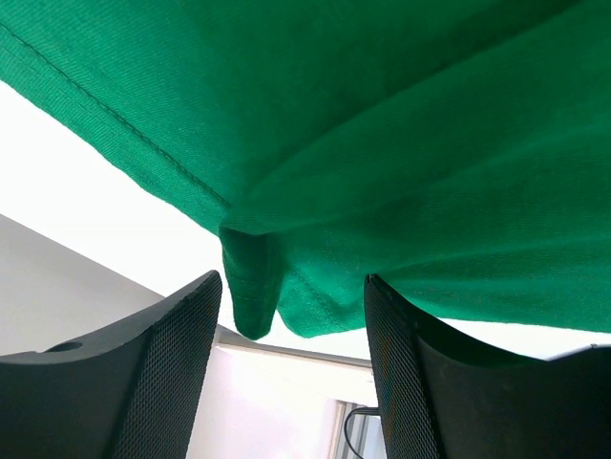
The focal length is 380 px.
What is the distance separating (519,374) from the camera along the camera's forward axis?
43 mm

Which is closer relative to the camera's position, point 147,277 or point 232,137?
point 232,137

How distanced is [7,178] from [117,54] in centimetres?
12.4

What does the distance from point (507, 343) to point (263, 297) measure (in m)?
0.121

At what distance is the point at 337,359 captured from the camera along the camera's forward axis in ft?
1.047

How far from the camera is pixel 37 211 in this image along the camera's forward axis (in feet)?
0.641

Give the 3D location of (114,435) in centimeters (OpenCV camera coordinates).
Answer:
(-3.5, 3.7, 6.8)

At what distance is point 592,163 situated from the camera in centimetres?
7.3

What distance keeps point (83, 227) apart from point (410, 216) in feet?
0.571

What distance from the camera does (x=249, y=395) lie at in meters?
0.450

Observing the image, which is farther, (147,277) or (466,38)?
(147,277)

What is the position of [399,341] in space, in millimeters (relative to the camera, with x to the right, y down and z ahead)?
(22, 25, 86)

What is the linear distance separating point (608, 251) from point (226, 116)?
100 mm

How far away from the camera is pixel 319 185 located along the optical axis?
9.5 centimetres

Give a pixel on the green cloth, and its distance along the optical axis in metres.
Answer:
(382, 143), 0.080 metres

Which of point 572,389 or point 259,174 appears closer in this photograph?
point 572,389

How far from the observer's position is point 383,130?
0.253 ft

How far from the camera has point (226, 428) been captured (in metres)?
0.420
